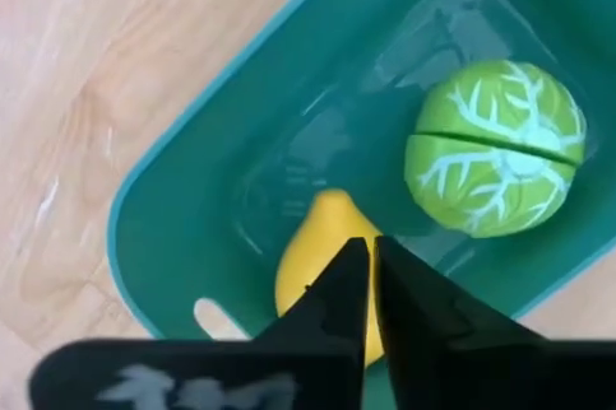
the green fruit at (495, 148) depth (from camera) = 10.6cm.
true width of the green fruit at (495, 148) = 4.4cm.
